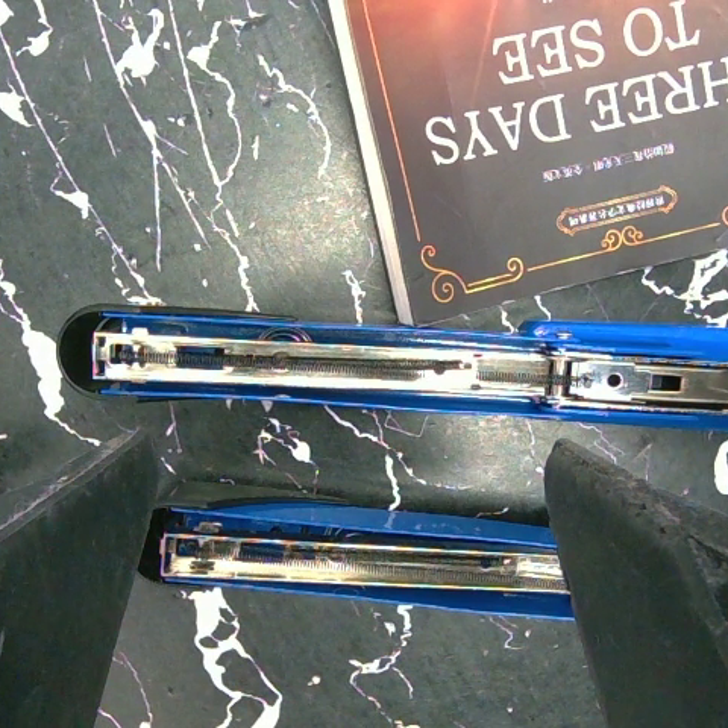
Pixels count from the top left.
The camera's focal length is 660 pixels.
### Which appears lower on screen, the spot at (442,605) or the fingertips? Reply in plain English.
In the picture, the spot at (442,605) appears lower than the fingertips.

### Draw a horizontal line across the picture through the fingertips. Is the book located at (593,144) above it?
Yes.

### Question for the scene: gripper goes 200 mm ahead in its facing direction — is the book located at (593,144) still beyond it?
no

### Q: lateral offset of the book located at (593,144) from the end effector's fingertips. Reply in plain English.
The off-center distance of the book located at (593,144) from the gripper centerline is 74 mm right.

